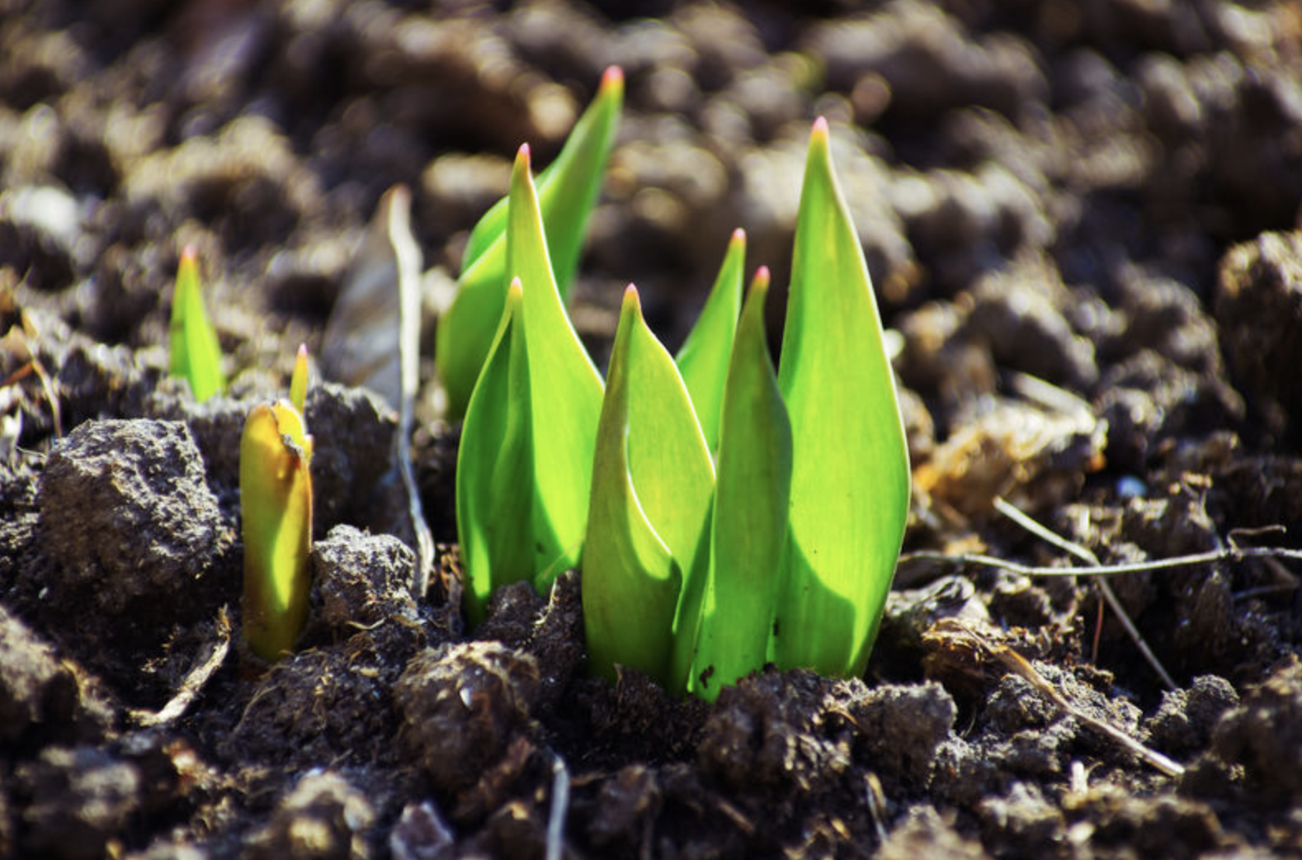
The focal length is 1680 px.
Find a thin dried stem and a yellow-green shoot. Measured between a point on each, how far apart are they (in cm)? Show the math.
Thin dried stem: at (1101, 583), depth ≈ 25.0 cm
Yellow-green shoot: at (490, 247), depth ≈ 24.9 cm
Offset in the image plane ≈ 10.4 cm
Depth offset = 25.0 - 24.9 = 0.1 cm
Total distance = √(offset in the image plane² + depth offset²) = √(10.4² + 0.1²) = 10.4 cm
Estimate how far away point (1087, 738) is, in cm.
22.3
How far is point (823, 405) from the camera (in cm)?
20.9
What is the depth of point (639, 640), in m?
0.221
